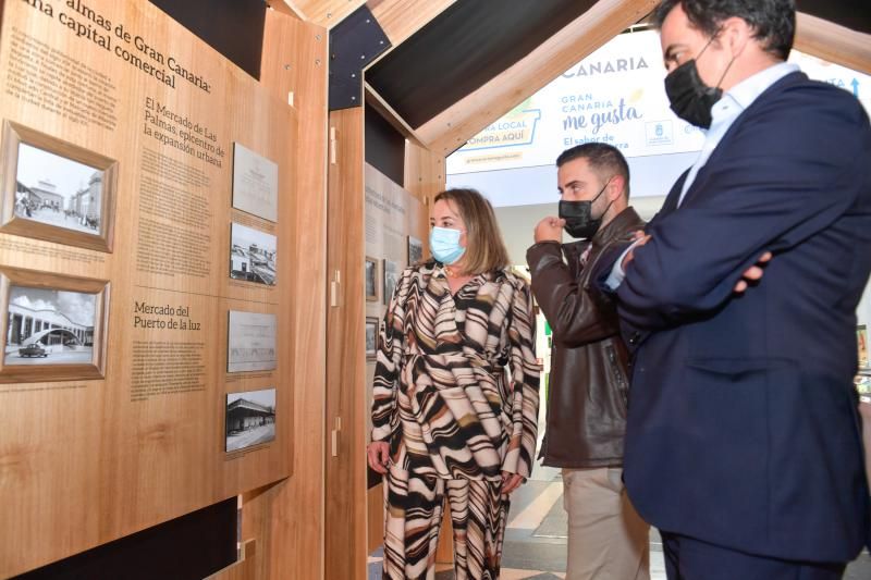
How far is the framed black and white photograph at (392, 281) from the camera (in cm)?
347.9
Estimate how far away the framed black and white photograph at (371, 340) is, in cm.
323.4
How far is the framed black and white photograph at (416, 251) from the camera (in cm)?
389.1
